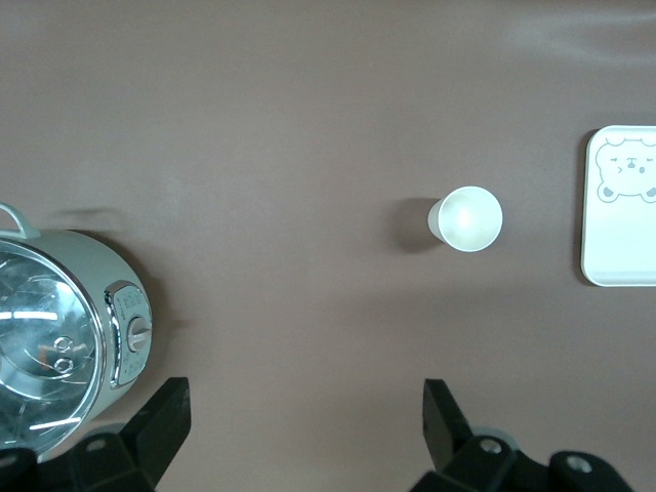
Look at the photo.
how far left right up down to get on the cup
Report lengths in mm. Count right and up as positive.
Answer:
+184, +71
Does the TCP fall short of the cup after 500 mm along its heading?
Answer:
No.
